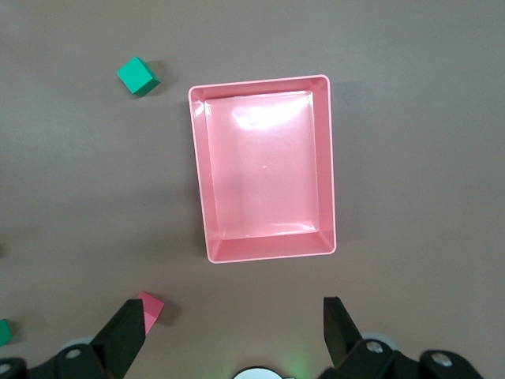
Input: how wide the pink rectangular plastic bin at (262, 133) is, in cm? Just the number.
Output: 25
